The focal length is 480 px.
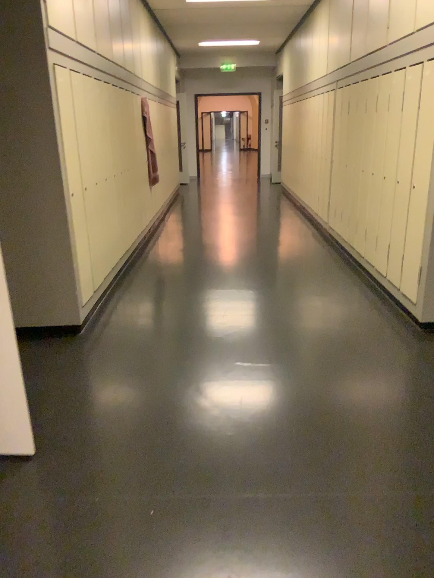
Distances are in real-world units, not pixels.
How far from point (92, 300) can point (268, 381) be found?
1.66 m

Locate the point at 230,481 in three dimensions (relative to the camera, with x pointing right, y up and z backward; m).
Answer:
(0.06, -0.81, -1.96)

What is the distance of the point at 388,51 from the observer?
144 inches

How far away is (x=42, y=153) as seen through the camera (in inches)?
118

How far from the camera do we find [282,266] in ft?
15.8

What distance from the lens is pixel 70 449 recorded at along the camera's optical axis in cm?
218

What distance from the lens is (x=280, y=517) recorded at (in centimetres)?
178

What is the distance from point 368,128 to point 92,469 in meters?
3.66

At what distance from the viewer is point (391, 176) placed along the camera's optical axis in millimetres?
3711

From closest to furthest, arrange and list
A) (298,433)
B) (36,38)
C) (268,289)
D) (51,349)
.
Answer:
(298,433)
(36,38)
(51,349)
(268,289)

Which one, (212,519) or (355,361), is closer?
(212,519)

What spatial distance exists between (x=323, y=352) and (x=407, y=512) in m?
1.33

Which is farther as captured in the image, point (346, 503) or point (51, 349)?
point (51, 349)

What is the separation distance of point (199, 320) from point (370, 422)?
1576 mm

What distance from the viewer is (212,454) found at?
2.13 m

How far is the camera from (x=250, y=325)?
11.4 feet

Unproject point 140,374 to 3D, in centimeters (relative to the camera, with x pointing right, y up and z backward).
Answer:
(-45, -55, -283)

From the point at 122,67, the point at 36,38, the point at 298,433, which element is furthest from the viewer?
the point at 122,67

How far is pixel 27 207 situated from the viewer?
3.11m

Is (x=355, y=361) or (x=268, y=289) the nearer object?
(x=355, y=361)

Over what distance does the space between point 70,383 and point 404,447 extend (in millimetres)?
1787

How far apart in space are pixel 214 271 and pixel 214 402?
90.4 inches

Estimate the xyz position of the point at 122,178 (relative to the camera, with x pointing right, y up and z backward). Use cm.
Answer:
(-93, 103, -473)
